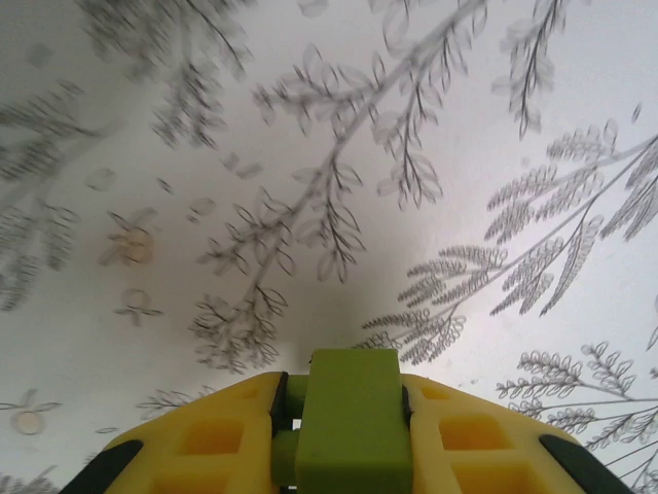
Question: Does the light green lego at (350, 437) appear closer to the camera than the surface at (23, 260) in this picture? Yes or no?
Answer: Yes

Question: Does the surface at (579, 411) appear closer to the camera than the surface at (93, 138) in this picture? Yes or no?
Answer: No

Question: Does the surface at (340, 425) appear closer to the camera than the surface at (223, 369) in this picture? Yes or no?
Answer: Yes

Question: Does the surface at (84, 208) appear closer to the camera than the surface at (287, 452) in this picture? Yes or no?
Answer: No

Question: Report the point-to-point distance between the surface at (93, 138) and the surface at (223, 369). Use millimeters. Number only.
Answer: 66

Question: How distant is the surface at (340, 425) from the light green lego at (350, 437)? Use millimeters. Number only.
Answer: 4

